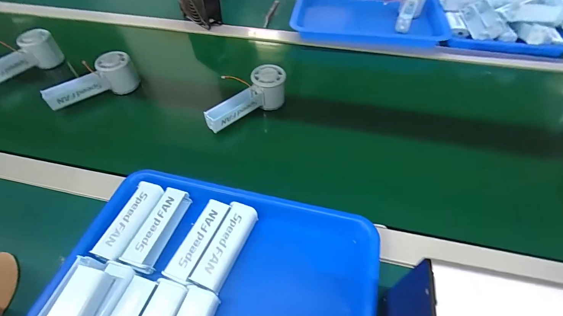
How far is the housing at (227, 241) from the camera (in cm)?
34.4
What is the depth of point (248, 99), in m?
0.469
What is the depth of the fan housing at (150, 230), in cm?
36.0
